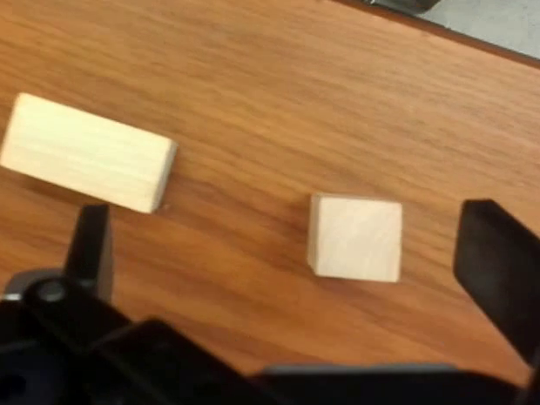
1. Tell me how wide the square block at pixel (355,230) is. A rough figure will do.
The real-world width of the square block at pixel (355,230) is close to 32 millimeters.
